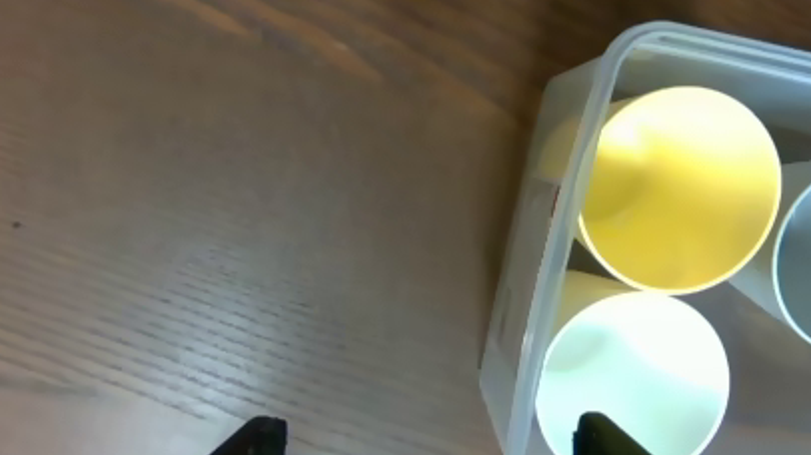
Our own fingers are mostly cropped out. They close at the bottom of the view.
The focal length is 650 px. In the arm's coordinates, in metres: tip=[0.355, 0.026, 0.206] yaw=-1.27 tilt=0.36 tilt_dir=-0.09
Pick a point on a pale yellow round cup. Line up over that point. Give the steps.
Pale yellow round cup: at (678, 216)
Going straight down, the gripper lands at: (348, 231)
Error right in the image ≈ 0.139 m
Error up in the image ≈ 0.012 m
Image right, in the arm's axes = (cos(yaw), sin(yaw)) = (cos(-1.27), sin(-1.27)) = (0.296, -0.955)
Image up, in the arm's axes = (-sin(yaw), cos(yaw)) = (0.955, 0.296)
Move = error right × image right + error up × image up = 0.139 × (0.296, -0.955) + 0.012 × (0.955, 0.296) = (0.053, -0.129) m
Target = tip + move = (0.355, 0.026) + (0.053, -0.129) = (0.408, -0.103) m
Length of the move = √(0.053² + (-0.129)²) = 0.139 m
Lined up before moving (within 0.02 m)? 0.139 ≥ 0.02, so no
